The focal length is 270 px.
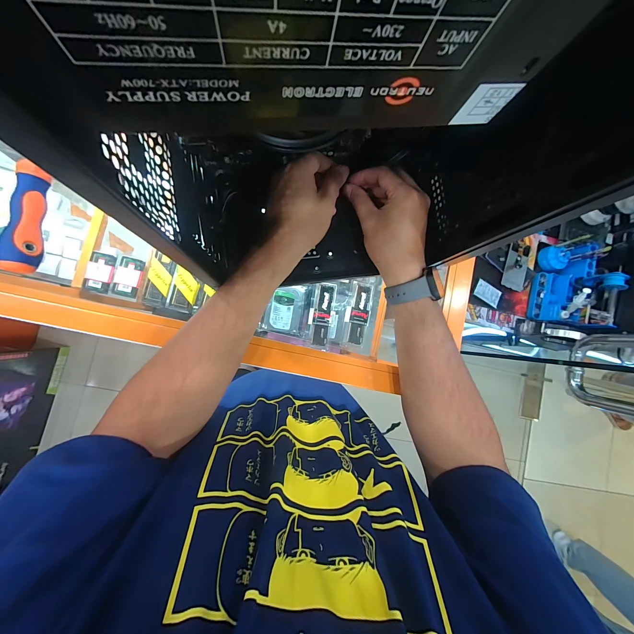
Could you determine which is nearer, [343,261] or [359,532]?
[359,532]

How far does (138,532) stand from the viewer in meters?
0.177

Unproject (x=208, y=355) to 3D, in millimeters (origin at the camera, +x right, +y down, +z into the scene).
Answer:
(-103, 37, 260)

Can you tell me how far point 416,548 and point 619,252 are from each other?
1.387m

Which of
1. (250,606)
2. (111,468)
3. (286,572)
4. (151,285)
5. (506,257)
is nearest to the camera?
(250,606)

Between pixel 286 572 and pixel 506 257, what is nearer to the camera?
pixel 286 572

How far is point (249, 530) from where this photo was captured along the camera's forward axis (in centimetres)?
19.6

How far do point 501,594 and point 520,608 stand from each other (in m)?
0.011

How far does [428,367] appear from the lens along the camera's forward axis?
296 mm

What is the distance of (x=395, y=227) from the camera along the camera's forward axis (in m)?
0.291

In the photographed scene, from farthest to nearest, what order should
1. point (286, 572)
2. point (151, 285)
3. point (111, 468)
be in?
point (151, 285)
point (111, 468)
point (286, 572)

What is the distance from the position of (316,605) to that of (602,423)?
2765 mm

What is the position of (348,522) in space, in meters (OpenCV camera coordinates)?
(0.026, 0.166, 0.220)

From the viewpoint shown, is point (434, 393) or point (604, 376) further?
point (604, 376)

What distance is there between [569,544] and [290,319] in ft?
7.292

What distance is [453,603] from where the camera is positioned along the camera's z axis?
175 millimetres

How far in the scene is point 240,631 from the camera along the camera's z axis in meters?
0.145

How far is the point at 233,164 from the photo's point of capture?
0.322 m

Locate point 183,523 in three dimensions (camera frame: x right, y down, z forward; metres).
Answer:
(-0.091, 0.142, 0.187)

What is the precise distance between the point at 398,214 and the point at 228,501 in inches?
11.94

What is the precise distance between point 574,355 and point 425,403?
673 mm

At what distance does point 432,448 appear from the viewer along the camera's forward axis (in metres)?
0.305

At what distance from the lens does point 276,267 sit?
10.53 inches
